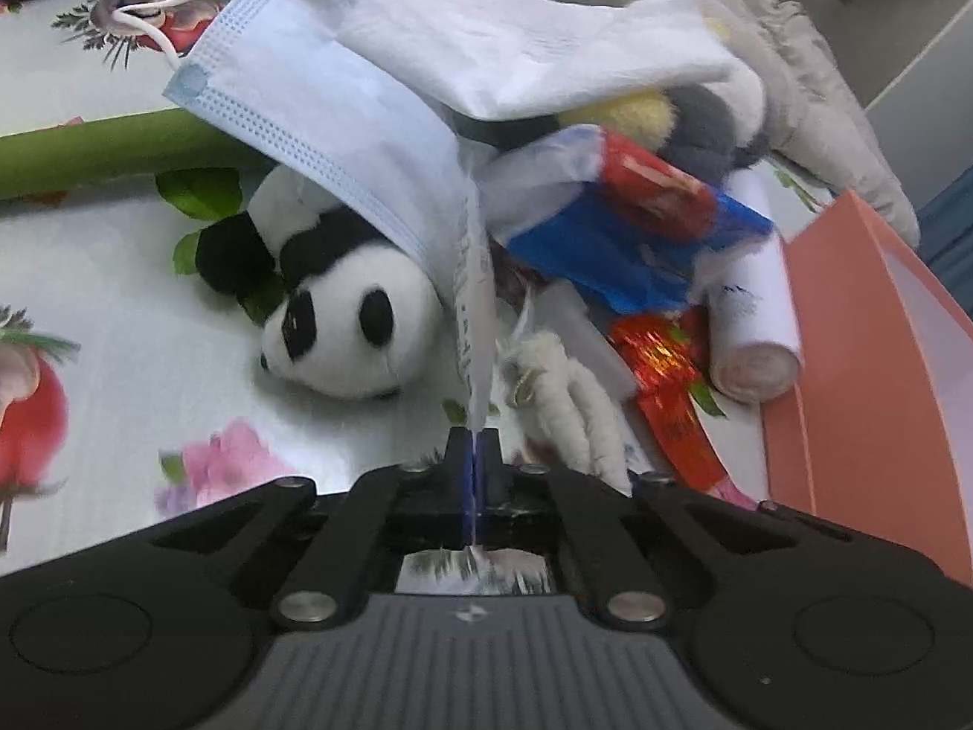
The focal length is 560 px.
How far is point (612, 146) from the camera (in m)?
0.206
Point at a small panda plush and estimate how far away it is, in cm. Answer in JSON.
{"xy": [353, 330], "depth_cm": 17.2}
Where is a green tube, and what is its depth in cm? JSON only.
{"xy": [39, 161], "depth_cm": 17.2}
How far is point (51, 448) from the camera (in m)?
0.145
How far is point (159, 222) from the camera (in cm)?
21.1
